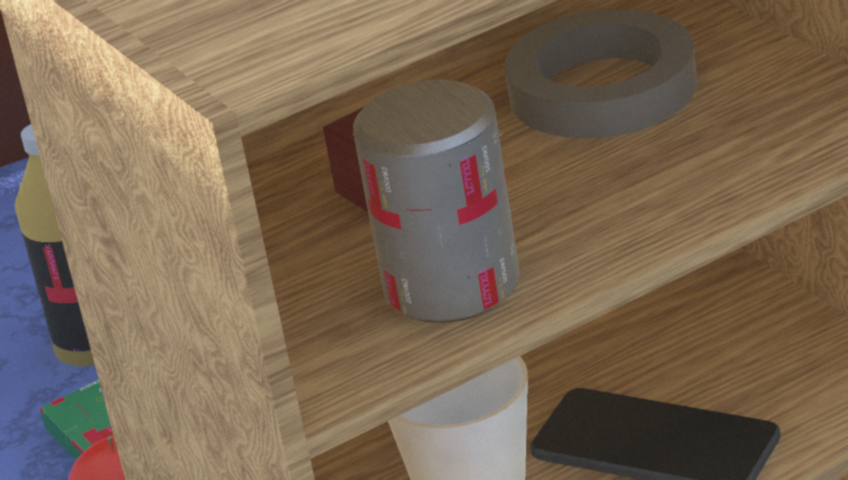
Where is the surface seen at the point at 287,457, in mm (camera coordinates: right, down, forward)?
(-68, 109, 1281)

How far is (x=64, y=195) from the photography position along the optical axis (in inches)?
56.53

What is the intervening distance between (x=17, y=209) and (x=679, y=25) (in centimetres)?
68.3

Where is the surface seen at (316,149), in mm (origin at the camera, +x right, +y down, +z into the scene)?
(-64, -54, 1527)

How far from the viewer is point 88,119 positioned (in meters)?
1.340

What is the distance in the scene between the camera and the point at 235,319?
4.140ft

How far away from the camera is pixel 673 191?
1.428m

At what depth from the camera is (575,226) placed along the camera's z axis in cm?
141.3

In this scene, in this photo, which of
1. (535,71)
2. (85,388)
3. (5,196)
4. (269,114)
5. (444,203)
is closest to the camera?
(269,114)

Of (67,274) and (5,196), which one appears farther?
(5,196)

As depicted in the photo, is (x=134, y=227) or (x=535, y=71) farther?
(x=535, y=71)

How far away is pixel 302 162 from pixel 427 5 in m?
0.289

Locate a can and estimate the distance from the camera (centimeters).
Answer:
[437, 200], 130.7 centimeters

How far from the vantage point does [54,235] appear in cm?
201.0

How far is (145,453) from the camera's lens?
1.506 metres

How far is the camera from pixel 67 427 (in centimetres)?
197.0

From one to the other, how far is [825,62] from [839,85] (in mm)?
30

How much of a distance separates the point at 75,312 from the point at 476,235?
2.587 feet
